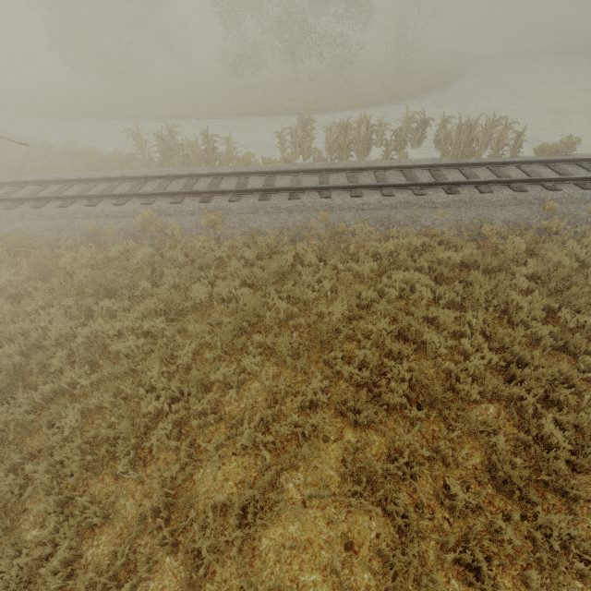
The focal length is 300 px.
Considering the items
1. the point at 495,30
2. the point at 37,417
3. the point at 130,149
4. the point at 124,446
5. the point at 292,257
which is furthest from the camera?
the point at 495,30

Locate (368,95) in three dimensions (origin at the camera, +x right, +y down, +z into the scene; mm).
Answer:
(5679, -15466, 22859)

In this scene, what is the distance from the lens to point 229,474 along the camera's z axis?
4473 millimetres

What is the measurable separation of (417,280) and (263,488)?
5.29m

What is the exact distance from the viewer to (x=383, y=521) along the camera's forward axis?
3957 mm

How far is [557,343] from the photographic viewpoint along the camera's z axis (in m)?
5.51

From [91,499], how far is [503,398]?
21.4 ft

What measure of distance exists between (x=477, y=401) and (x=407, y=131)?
13408 mm

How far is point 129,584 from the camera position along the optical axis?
11.5ft

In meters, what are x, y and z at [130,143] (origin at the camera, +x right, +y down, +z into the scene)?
(-10.28, -9.47, 18.42)

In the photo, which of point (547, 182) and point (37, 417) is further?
point (547, 182)

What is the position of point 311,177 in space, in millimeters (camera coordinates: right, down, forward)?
(590, -4296, 10781)

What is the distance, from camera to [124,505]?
4254 millimetres

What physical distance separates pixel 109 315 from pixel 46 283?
218 cm

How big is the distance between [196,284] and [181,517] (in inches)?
178

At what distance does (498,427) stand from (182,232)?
880cm

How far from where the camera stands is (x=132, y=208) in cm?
979

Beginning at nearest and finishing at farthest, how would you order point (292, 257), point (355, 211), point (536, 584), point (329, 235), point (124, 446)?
1. point (536, 584)
2. point (124, 446)
3. point (292, 257)
4. point (329, 235)
5. point (355, 211)

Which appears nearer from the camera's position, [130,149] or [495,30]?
[130,149]

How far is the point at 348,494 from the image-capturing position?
159 inches

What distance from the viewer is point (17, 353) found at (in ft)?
19.9

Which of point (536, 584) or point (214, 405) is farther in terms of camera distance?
point (214, 405)
